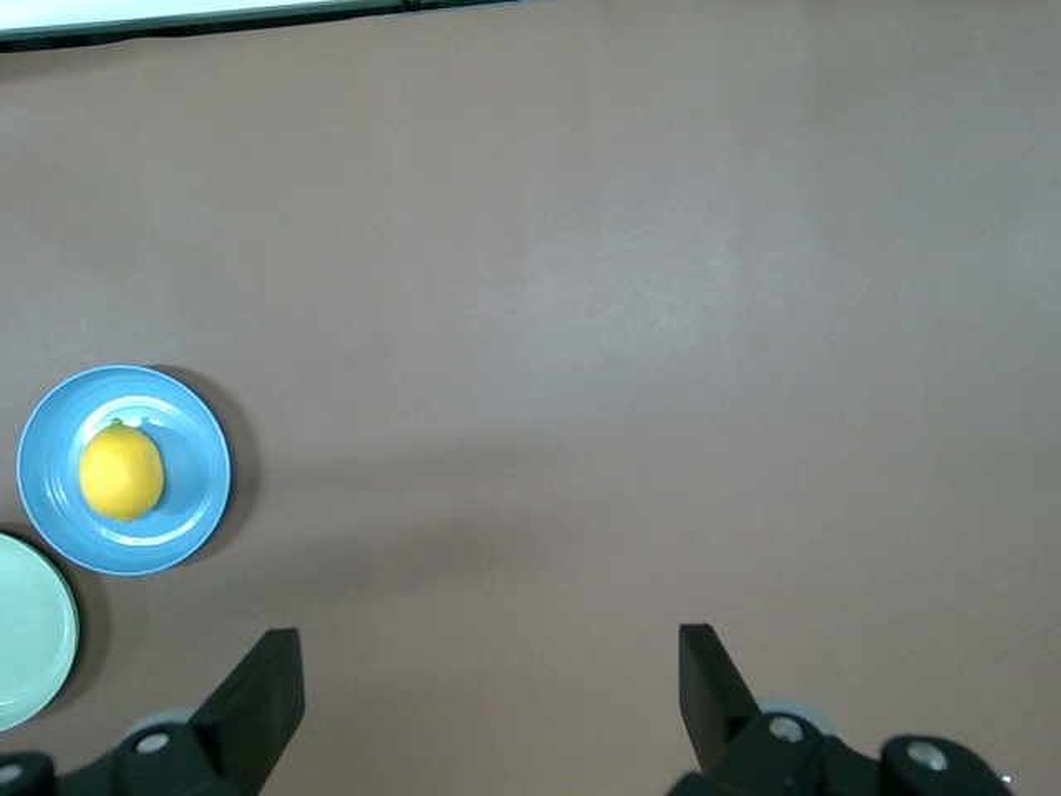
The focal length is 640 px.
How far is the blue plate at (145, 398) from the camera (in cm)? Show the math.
True span: about 19.8 cm
Edges: (19, 470), (229, 470)
Span in pixels = 229 - 19 = 210 px
Depth = focal length * true span / span in pixels = 640 * 19.8 / 210 = 60.3 cm
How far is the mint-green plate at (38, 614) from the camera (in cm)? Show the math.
True span: about 15.3 cm
Edges: (38, 553), (38, 710)
Span in pixels = 710 - 553 = 157 px
Depth = focal length * true span / span in pixels = 640 * 15.3 / 157 = 62.4 cm
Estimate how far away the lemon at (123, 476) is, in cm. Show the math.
True span: about 7.7 cm
Edges: (89, 442), (153, 505)
Span in pixels = sqrt((153 - 89)^2 + (505 - 442)^2) = 90 px
Depth = focal length * true span / span in pixels = 640 * 7.7 / 90 = 54.8 cm
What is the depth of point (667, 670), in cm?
62.8
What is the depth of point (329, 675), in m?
0.63
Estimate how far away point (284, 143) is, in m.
0.60
